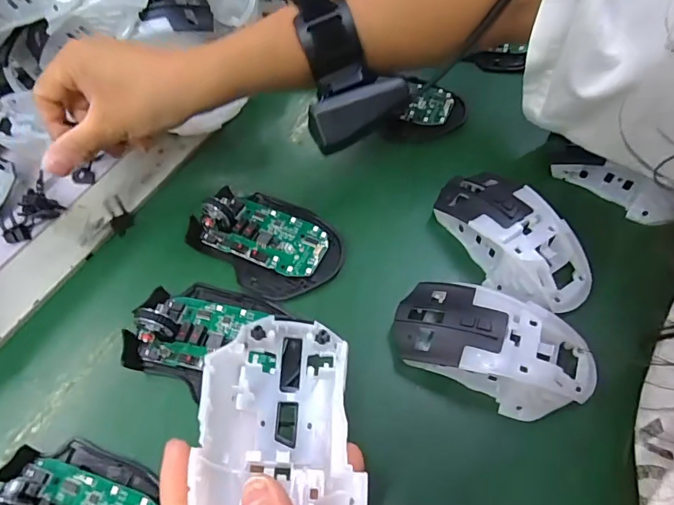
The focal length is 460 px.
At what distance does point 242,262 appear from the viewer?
327mm

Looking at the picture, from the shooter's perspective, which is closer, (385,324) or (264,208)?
(385,324)

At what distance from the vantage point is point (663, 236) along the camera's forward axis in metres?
0.32

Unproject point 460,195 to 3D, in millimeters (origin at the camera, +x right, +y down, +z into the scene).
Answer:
(87, -40, 321)

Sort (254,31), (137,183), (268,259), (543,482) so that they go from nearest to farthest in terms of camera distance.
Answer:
1. (543,482)
2. (254,31)
3. (268,259)
4. (137,183)

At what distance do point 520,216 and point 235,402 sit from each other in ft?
0.67

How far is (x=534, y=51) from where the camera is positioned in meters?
0.28

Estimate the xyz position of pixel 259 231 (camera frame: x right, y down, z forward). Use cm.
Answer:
(-5.6, -1.6, 33.3)

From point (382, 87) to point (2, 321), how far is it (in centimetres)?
31.0

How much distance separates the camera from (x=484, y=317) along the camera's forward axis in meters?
0.26

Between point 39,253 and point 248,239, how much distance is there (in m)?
0.17

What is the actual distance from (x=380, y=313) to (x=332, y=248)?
0.06m

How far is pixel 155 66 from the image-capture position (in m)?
0.28

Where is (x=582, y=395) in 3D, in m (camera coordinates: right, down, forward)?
(0.138, 0.081, 0.258)

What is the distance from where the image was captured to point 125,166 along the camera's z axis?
0.39 m

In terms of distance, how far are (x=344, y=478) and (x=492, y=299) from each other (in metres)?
0.14

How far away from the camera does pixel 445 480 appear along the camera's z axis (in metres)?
0.25

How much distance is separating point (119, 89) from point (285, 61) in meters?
0.10

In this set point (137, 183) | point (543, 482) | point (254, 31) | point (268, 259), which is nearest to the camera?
point (543, 482)

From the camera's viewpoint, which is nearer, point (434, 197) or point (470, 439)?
point (470, 439)

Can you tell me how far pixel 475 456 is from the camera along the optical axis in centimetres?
25.4

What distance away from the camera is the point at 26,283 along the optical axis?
33.8 cm

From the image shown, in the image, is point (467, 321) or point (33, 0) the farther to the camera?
point (33, 0)
